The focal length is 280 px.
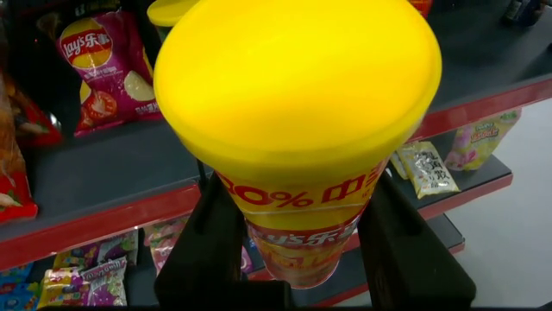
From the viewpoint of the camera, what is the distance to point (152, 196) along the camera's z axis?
381 mm

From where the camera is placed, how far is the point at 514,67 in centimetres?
51.0

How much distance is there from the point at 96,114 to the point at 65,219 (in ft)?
0.579

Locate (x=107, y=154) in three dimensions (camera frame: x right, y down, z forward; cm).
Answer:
(-26.6, -1.1, 44.3)

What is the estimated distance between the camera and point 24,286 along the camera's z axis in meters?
0.715

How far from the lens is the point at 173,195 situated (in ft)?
1.261

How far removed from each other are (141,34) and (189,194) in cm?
31.8

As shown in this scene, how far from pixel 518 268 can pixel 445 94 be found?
1.205 metres

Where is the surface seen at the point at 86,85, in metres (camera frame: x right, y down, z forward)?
(-0.303, -0.122, 0.448)

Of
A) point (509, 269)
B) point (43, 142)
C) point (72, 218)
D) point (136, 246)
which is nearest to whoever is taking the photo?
point (72, 218)

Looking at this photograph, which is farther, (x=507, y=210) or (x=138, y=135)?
(x=507, y=210)

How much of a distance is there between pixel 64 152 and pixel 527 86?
0.781 meters

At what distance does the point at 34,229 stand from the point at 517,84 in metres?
0.768

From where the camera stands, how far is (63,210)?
37.6 cm

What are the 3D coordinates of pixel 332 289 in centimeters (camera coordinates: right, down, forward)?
(21.7, 48.6, 105.9)

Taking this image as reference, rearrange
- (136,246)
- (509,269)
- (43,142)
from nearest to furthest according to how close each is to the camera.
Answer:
(43,142), (136,246), (509,269)

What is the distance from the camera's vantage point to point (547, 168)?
1.465 meters

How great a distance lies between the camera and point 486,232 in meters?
1.297

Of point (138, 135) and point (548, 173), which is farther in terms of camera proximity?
point (548, 173)

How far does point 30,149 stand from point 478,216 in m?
1.669

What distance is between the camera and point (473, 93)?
46.6cm

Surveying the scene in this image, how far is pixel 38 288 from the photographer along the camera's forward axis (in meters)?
0.714
